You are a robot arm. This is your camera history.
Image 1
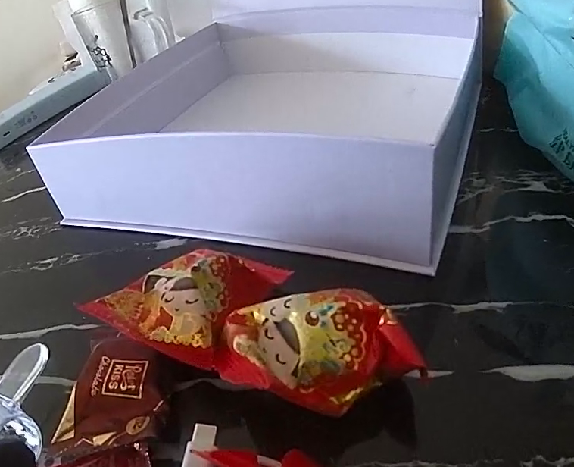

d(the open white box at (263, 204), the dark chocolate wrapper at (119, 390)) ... 97 mm
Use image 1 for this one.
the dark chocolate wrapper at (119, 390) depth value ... 150 mm
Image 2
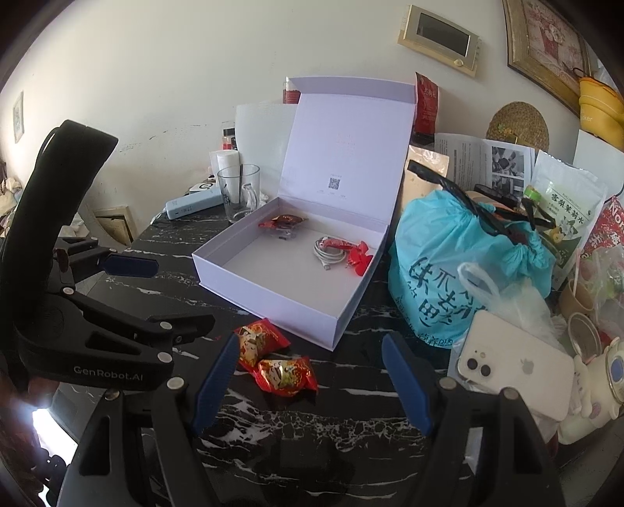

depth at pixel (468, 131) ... 508 mm
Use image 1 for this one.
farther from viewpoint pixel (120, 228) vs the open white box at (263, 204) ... Pixel (120, 228)
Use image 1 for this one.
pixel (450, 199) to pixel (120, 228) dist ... 174 mm
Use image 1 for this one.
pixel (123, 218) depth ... 248 mm
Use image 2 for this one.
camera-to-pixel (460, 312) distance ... 222 mm
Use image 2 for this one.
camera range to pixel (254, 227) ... 420 mm
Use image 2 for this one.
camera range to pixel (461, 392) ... 64 mm
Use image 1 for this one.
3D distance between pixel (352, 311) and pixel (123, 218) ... 162 mm
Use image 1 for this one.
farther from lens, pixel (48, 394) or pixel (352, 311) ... Pixel (48, 394)
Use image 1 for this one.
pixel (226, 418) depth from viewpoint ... 149 mm
